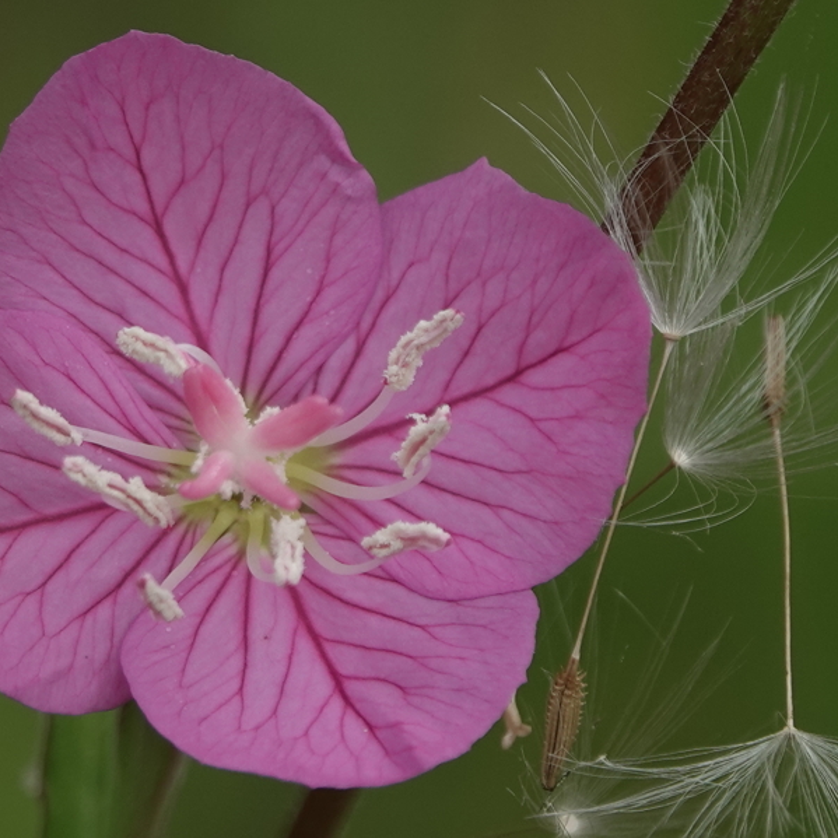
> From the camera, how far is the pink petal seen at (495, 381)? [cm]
Close to 5.5 cm.
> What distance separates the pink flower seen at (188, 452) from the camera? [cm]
Roughly 5.8 cm.
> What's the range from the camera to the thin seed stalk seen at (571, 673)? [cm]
5.5 cm, roughly.
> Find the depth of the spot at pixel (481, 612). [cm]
It's 5.4 cm away.
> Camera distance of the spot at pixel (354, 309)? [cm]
5.6 cm.
